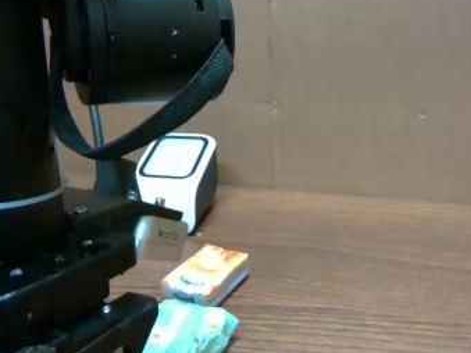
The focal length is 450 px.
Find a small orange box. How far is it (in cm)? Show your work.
Location: (204, 274)
Opposite edges: (174, 268), (241, 281)
Apparent span = sqrt((241 - 174)^2 + (281 - 268)^2) = 68 px
Real span ≈ 6.4 cm
Depth = focal length * real span / apparent span = 450 * 6.4 / 68 = 42.4 cm
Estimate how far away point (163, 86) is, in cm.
17.8
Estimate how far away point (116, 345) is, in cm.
17.6
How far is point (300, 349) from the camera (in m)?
0.360
